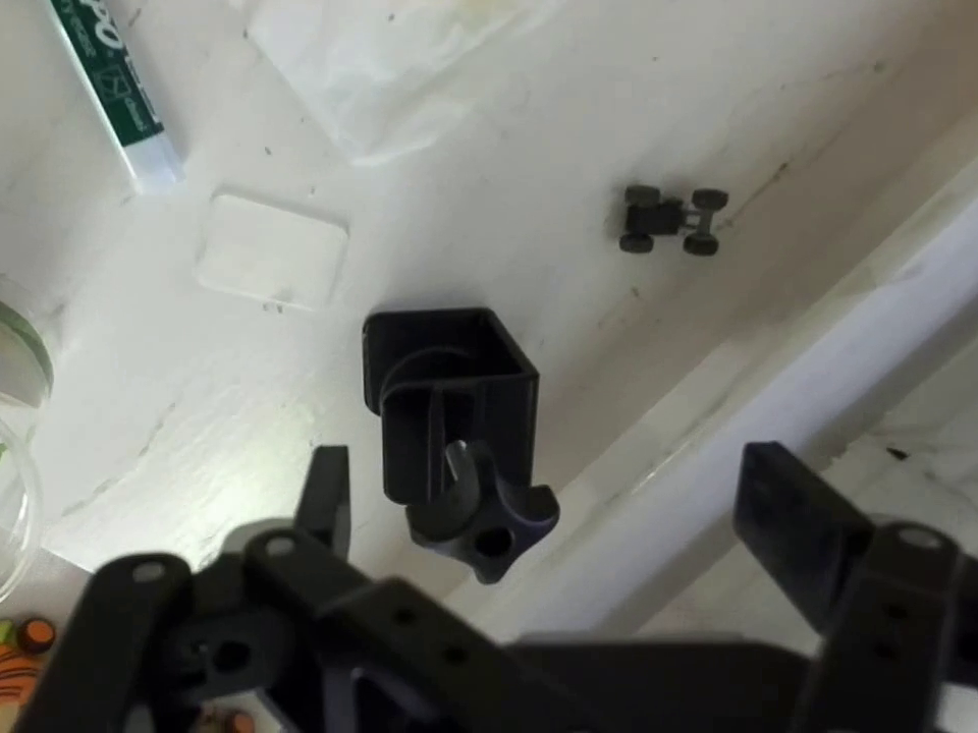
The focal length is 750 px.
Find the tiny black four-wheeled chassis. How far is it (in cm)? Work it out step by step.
Pixel: (655, 218)
Endpoints: (624, 218), (712, 223)
Apparent size = √((712 - 624)² + (223 - 218)²) = 88 px
Real size ≈ 3.4 cm
Distance from the camera = focal length × real size / apparent size = 750 × 3.4 / 88 = 29.0 cm
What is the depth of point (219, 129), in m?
0.261
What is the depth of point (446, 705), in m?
0.077
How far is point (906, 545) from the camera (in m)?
0.113
